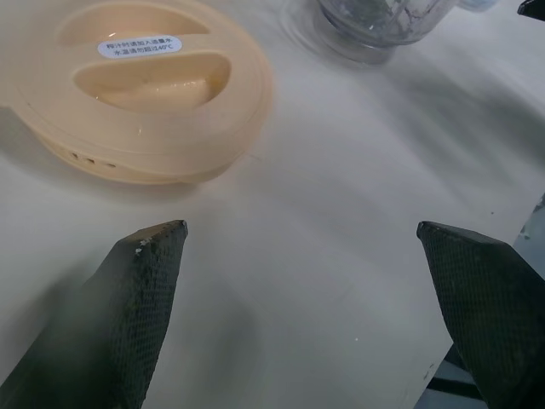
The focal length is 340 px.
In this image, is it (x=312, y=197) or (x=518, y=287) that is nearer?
(x=518, y=287)

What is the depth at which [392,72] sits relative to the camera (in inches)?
10.16

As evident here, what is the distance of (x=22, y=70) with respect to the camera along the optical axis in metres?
0.140

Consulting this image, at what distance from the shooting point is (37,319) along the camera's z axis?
0.115 metres

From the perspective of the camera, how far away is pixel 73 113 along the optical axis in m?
0.136

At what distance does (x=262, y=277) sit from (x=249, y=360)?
0.111 feet

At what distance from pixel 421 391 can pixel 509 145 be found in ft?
0.669

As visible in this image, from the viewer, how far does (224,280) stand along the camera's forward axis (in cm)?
14.0

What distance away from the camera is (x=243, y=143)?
161 millimetres

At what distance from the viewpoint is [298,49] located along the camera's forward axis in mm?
240

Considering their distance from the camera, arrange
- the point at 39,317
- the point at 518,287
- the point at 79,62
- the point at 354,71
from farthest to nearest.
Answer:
the point at 354,71, the point at 79,62, the point at 39,317, the point at 518,287

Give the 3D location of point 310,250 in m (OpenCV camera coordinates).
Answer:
(0.018, 0.022, 0.160)

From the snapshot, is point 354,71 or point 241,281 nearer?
point 241,281

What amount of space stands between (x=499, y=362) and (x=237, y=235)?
4.22 inches

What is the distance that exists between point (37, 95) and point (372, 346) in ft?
0.575

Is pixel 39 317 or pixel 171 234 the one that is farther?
pixel 39 317

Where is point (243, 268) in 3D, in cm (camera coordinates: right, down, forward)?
(-1.2, 2.7, 14.5)

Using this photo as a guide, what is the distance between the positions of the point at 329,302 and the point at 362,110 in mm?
135

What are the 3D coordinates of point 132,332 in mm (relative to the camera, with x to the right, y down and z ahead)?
(-26, 24, 62)

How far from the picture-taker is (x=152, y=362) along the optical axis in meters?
0.070

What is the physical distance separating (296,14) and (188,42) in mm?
124

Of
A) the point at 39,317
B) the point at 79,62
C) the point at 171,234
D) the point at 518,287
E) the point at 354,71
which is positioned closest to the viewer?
the point at 518,287

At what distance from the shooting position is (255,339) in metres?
0.132
